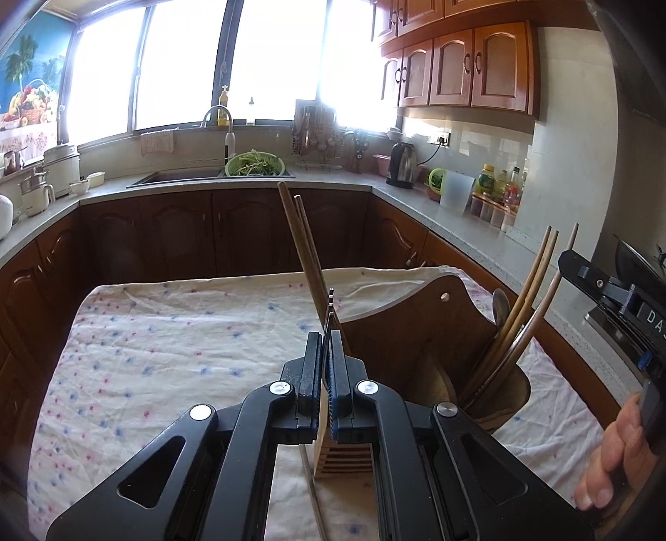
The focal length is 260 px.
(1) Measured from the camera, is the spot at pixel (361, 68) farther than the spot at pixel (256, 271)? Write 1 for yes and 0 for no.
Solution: 1
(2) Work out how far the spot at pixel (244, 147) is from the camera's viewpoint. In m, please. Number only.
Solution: 1.36
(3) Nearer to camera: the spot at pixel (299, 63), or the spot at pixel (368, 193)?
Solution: spot at pixel (368, 193)
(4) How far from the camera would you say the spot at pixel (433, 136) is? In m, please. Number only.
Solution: 1.39
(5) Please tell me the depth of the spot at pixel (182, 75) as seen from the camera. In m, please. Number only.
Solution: 1.16
